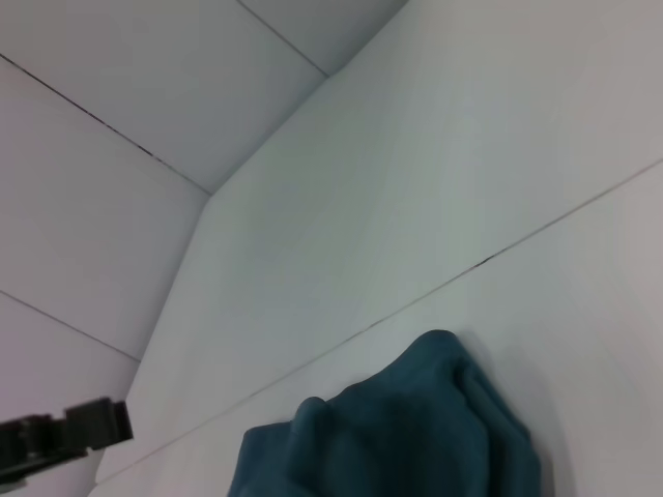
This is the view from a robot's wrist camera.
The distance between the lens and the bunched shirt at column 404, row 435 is 36.1 centimeters.
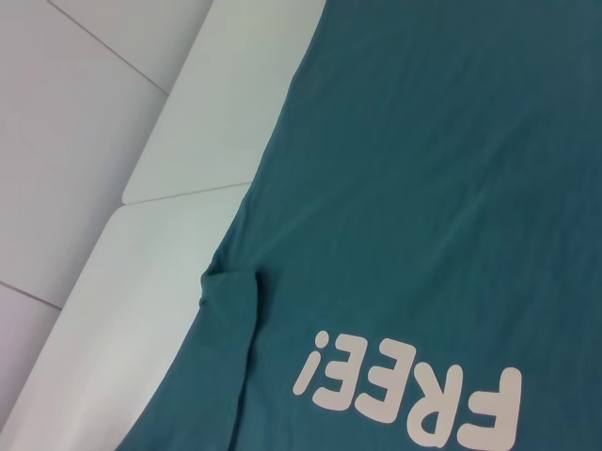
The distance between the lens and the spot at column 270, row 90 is 70.6 centimeters.
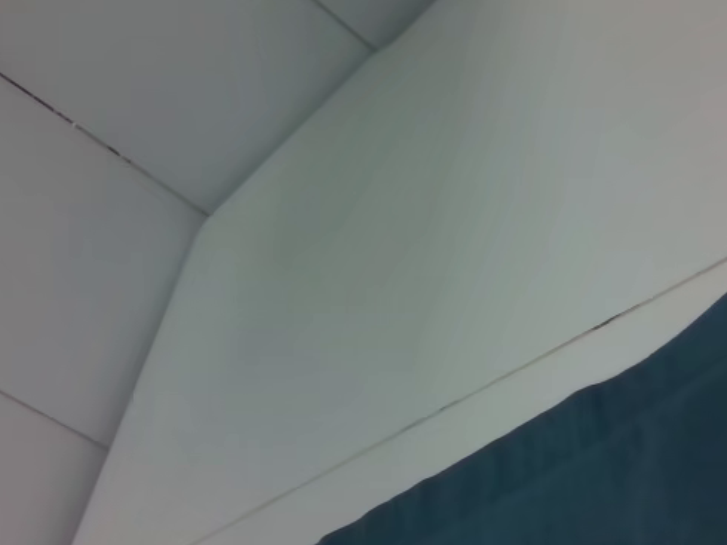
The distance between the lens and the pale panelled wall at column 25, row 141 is 112.5 centimeters.
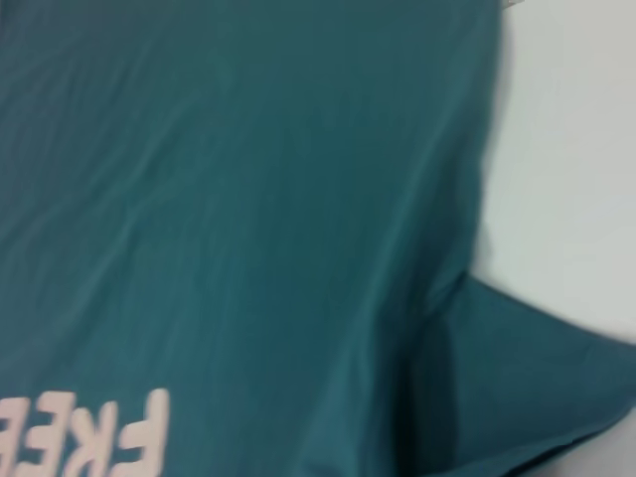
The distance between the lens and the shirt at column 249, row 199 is 34.8 centimeters.
